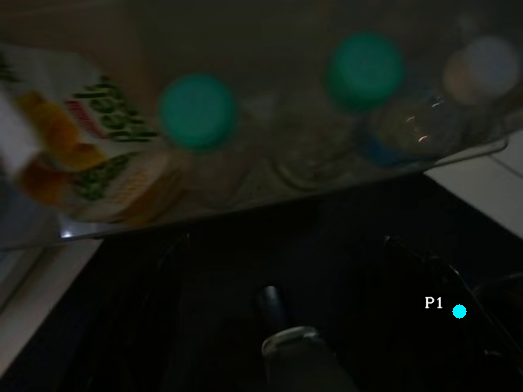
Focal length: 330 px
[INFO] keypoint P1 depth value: 7.3 cm
